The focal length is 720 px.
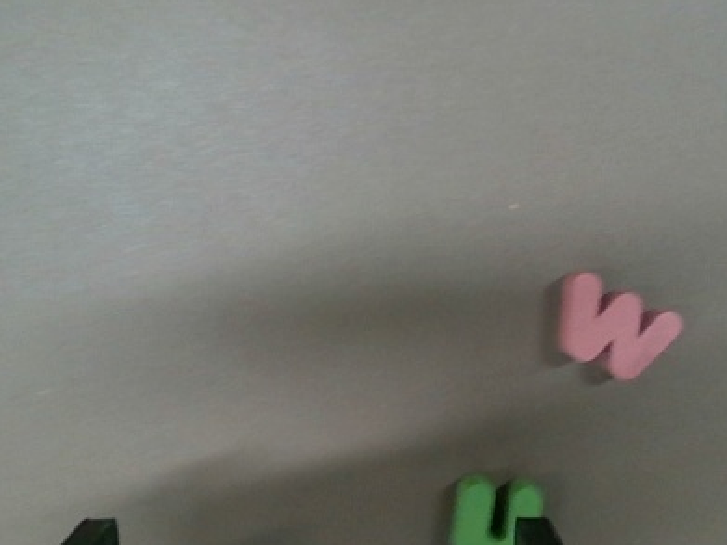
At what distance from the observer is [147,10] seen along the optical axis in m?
0.20

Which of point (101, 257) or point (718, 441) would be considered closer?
point (101, 257)

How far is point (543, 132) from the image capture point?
209 millimetres

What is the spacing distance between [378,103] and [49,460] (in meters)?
0.14

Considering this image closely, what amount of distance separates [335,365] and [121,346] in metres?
0.06

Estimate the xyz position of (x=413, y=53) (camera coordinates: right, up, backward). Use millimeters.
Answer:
(14, 62, -203)

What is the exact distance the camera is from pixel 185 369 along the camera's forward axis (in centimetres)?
20.4

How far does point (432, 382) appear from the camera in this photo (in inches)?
8.36

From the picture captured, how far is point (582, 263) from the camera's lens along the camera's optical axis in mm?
214

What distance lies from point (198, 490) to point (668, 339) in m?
0.14

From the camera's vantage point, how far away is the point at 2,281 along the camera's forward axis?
19.7 centimetres

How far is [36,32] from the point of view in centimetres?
19.3

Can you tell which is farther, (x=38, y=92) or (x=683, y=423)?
(x=683, y=423)

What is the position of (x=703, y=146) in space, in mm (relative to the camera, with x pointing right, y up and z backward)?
(102, 38, -215)

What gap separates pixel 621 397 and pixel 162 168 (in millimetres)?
151

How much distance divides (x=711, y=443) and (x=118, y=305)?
18.4 cm

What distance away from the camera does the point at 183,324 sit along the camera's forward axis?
203 mm

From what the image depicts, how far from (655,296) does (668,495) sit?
0.206ft

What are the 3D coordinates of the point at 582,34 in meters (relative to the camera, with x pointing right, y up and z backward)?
(0.064, 0.069, -0.208)

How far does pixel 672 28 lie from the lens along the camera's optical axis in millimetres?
210
